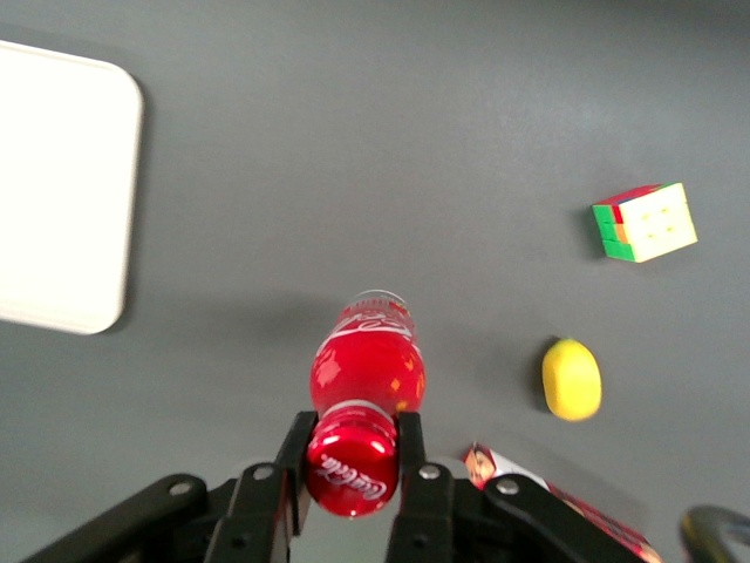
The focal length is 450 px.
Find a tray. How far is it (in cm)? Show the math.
Location: (60, 188)
Edge pixels: (71, 55), (71, 332)
Apparent size = 332 - 55 = 277 px
True size ≈ 27.3 cm
Depth = focal length * true size / apparent size = 450 * 27.3 / 277 = 44.4 cm
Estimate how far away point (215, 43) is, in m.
0.428
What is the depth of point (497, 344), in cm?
47.9
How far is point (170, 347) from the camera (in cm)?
47.7
